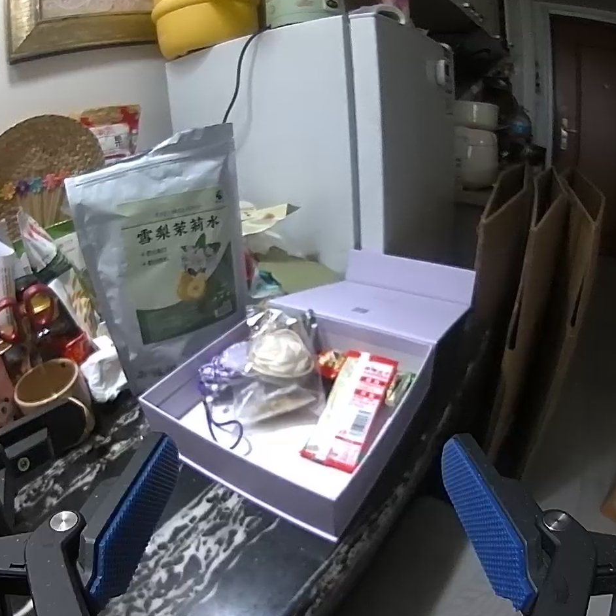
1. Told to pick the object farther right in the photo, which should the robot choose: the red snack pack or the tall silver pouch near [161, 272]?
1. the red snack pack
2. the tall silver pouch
1.
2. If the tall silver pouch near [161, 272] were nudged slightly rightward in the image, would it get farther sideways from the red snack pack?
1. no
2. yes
1.
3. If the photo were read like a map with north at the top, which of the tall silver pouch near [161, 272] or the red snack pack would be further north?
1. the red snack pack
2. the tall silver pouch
2.
